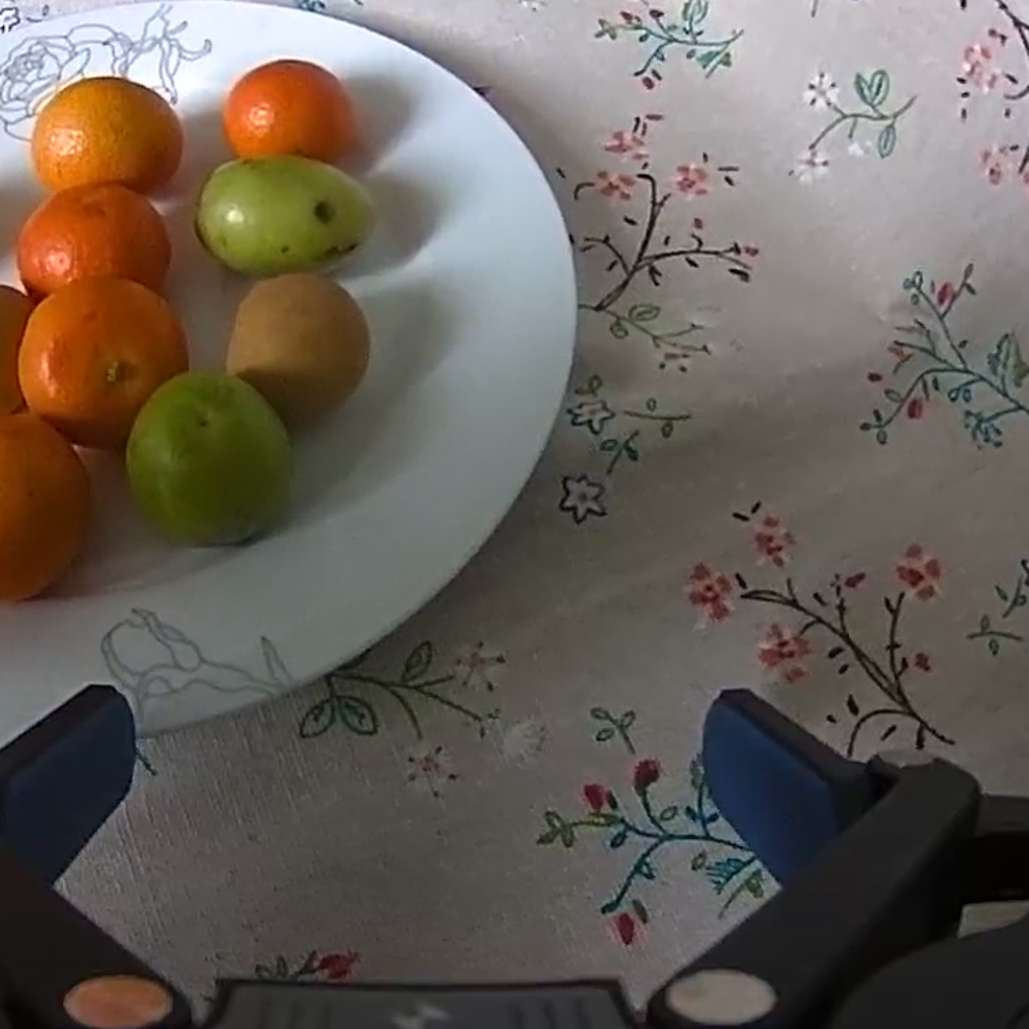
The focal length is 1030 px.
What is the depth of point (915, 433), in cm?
20.7
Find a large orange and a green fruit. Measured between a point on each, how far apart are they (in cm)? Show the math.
Large orange: at (106, 341), depth ≈ 18.2 cm
Green fruit: at (206, 447), depth ≈ 16.8 cm
Offset across the image ≈ 3.0 cm
Depth offset = 18.2 − 16.8 = 1.4 cm
Straight-line distance = √(offset across the image² + depth offset²) = √(3.0² + 1.4²) = 3.3 cm
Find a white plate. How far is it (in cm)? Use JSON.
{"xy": [466, 279], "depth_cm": 21.6}
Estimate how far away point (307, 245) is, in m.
0.205
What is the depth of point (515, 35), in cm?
27.0
